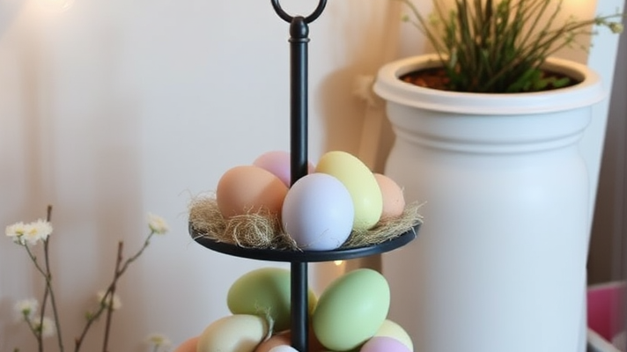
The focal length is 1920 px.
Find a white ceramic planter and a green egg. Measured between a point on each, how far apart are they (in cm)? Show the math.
White ceramic planter: at (497, 321), depth ~ 122.0 cm
Green egg: at (265, 295), depth ~ 114.7 cm
Offset in the image plane ~ 14.7 cm
Depth offset = 122.0 - 114.7 = 7.3 cm
Straight-line distance = sqrt(offset in the image plane**2 + depth offset**2) = sqrt(14.7**2 + 7.3**2) = 16.4 cm
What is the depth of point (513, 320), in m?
1.222
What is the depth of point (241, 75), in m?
1.278
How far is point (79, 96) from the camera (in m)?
1.206
